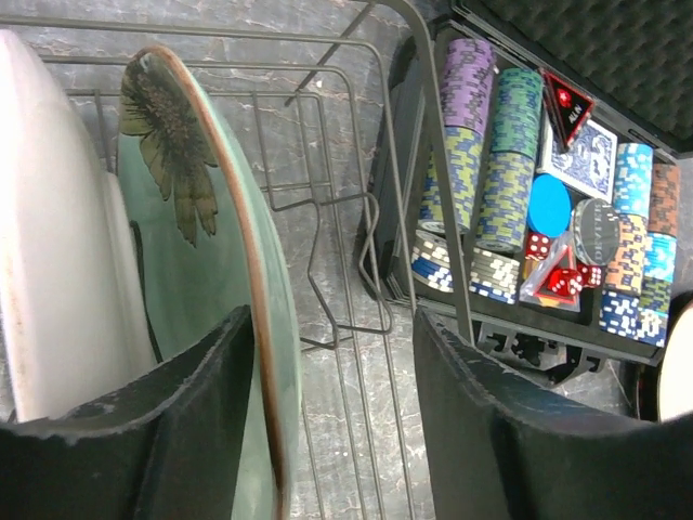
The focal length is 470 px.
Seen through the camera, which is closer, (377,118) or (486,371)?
(486,371)

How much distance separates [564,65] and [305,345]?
313mm

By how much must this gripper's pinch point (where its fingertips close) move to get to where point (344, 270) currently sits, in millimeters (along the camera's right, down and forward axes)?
(1, -12, 194)

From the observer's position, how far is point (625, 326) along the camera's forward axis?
39.7 cm

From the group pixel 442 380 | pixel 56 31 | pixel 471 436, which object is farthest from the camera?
pixel 56 31

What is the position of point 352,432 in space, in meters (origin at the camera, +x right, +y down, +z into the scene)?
(0.004, 0.130, 0.350)

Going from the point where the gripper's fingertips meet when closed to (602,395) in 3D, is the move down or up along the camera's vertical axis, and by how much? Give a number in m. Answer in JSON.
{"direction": "down", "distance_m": 0.126}

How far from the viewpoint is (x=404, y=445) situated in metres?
0.37

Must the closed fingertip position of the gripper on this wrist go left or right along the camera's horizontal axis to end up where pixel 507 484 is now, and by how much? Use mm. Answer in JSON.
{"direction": "right", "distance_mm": 26}

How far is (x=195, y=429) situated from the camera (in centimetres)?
8.5

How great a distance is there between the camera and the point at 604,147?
1.341 ft

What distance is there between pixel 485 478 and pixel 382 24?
36.6cm

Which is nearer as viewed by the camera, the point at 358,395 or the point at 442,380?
the point at 442,380

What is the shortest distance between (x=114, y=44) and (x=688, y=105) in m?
0.49

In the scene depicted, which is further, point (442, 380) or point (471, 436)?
point (442, 380)

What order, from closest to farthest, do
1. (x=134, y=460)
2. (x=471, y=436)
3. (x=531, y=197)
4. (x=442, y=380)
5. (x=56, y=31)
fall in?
(x=134, y=460) → (x=471, y=436) → (x=442, y=380) → (x=56, y=31) → (x=531, y=197)

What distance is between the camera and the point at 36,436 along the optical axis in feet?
0.13

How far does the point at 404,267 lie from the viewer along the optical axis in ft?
0.99

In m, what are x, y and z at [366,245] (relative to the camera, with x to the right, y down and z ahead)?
(0.014, -0.010, 0.322)

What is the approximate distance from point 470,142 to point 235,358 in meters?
0.25

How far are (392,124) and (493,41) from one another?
0.369 ft

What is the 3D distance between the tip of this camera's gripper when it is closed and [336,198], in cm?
20.7

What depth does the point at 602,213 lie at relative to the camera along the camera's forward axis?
0.40 meters

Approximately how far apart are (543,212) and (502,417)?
0.33m

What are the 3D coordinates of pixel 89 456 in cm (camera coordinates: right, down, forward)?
(-2.7, 2.1, 4.9)

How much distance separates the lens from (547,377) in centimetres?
41.8

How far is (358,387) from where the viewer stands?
35.4 cm
